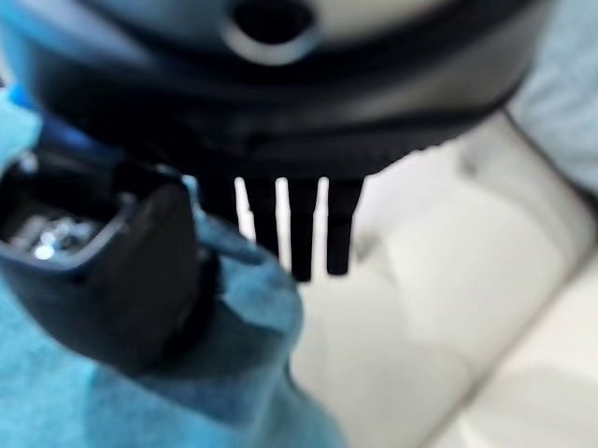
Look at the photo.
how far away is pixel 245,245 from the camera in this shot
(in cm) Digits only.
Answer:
8.2
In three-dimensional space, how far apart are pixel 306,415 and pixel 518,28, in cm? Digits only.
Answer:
10.9
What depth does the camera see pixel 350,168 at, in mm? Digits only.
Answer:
74
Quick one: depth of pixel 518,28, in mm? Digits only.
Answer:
40
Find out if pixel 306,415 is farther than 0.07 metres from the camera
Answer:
yes
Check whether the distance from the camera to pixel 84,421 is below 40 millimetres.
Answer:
no
